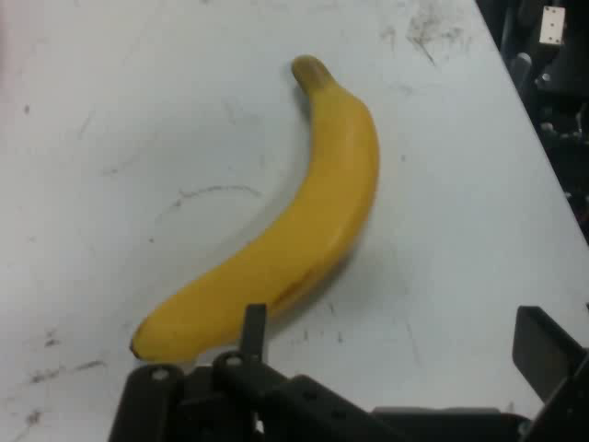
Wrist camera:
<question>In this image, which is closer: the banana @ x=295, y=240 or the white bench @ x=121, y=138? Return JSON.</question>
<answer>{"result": "banana"}</answer>
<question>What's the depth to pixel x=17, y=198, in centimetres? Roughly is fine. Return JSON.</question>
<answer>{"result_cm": 35}</answer>
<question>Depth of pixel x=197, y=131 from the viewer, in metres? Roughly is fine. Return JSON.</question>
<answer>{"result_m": 0.34}</answer>
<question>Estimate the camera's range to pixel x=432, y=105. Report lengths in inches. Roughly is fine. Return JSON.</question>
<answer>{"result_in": 13}</answer>
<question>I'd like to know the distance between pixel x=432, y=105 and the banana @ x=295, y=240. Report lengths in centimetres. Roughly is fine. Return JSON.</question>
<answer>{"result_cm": 12}</answer>
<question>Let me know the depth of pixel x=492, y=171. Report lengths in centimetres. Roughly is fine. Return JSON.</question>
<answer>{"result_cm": 31}</answer>
